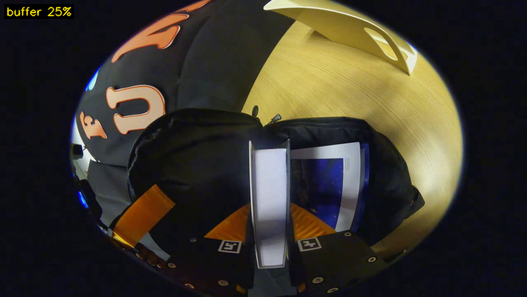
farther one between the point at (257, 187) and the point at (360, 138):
the point at (360, 138)
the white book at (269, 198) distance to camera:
10.8 cm
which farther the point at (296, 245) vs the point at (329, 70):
the point at (329, 70)
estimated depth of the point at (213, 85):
42.7 cm
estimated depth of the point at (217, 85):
44.1 cm
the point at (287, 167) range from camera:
10.9 cm
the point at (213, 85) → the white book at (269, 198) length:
51.0 cm
